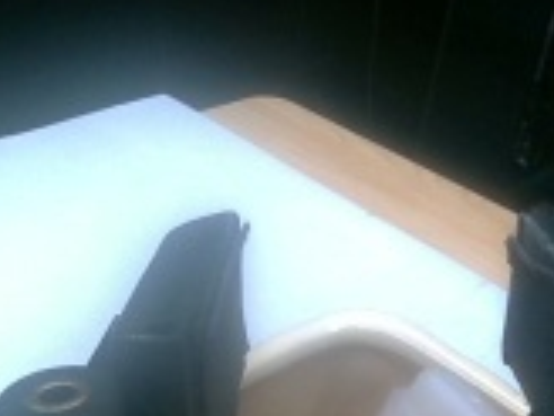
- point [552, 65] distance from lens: 1.61 metres.
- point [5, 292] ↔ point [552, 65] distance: 1.52 metres.
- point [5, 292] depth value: 0.33 metres.
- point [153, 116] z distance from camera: 0.49 metres.
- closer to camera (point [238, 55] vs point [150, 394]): Point [150, 394].
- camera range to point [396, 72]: 1.35 metres.
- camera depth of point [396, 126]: 1.40 metres.
